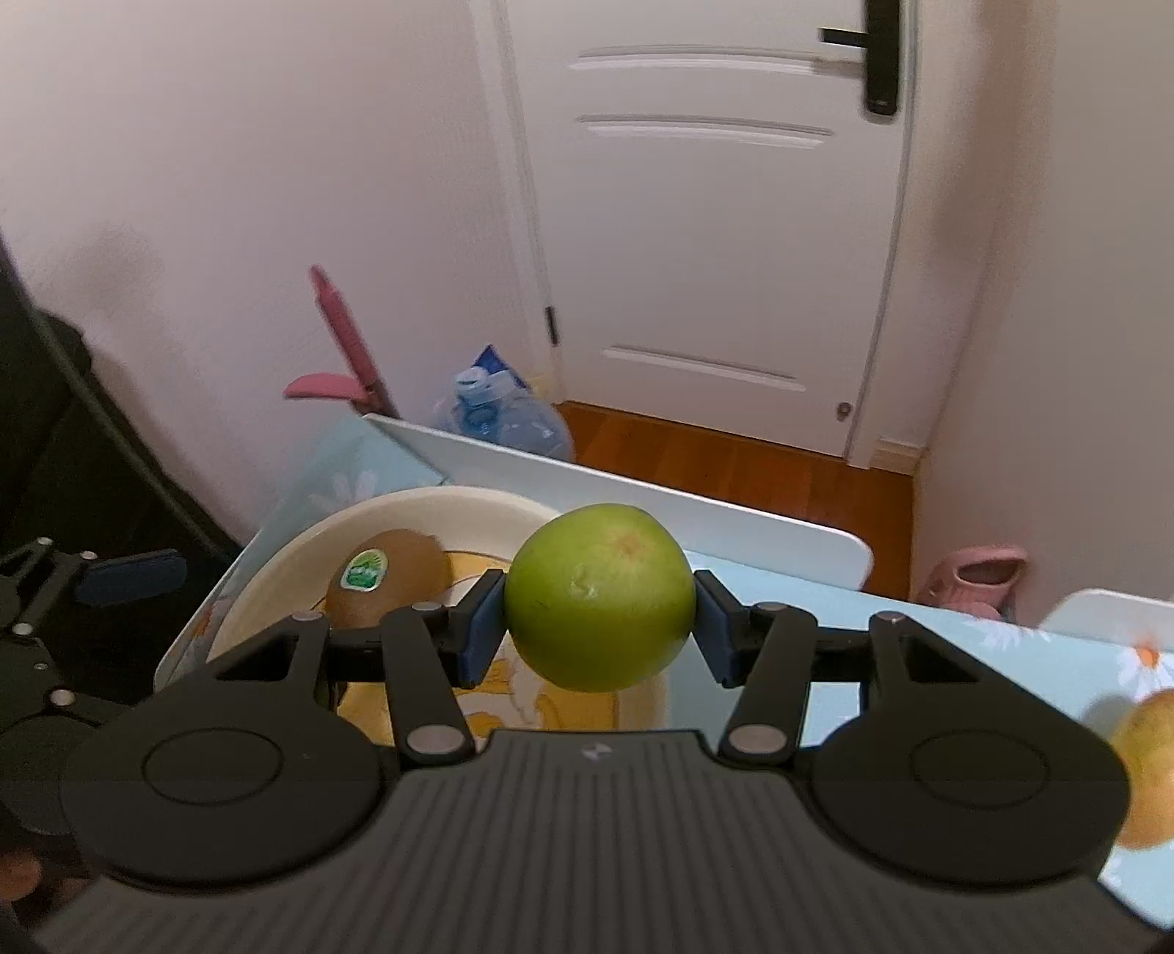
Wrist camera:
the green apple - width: 4.5 centimetres
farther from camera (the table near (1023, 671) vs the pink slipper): the pink slipper
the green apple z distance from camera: 11.2 centimetres
